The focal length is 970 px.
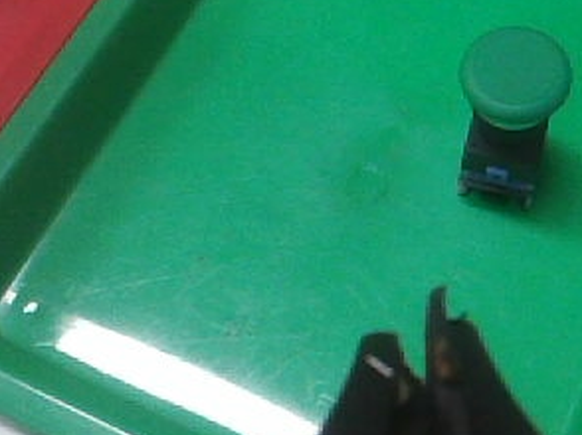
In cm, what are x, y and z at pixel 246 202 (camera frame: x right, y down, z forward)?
(-1.8, -0.6, 39.5)

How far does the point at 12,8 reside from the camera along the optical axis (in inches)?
17.49

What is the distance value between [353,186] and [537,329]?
92mm

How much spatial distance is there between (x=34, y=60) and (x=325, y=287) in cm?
14.6

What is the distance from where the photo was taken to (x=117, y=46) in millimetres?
407

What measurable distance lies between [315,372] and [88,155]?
0.130 m

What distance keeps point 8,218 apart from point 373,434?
1.039 feet

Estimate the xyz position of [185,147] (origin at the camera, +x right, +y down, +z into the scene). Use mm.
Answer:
(-43, -29, 408)

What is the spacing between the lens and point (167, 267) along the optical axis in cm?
38.7

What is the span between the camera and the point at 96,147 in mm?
410

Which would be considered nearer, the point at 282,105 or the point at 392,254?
the point at 392,254

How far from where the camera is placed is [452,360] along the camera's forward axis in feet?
0.332

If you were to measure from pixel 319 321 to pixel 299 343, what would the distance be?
0.011 meters

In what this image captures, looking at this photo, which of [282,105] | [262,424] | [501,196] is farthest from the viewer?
[282,105]

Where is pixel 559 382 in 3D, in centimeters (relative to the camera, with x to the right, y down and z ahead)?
(9.7, 6.0, 35.0)

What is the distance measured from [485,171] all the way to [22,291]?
18.1 cm

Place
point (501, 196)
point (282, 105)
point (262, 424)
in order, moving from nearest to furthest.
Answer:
point (262, 424) < point (501, 196) < point (282, 105)

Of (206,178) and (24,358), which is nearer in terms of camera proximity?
(24,358)

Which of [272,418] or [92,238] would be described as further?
[92,238]

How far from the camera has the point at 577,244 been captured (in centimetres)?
37.0

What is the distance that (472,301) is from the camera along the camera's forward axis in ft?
1.205

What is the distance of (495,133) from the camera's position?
1.109 feet

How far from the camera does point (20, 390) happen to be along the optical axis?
0.348 metres
